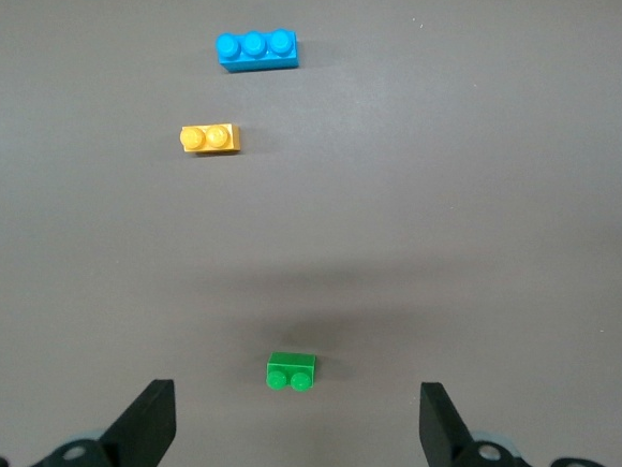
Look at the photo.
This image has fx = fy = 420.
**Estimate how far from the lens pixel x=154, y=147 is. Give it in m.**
approximately 0.564 metres

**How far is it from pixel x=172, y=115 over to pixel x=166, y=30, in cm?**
approximately 10.7 centimetres

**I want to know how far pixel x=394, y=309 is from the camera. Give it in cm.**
approximately 57.4 centimetres

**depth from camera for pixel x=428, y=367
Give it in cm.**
approximately 58.2 centimetres

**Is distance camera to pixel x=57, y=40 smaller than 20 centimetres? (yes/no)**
no

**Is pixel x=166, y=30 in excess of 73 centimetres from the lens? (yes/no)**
no

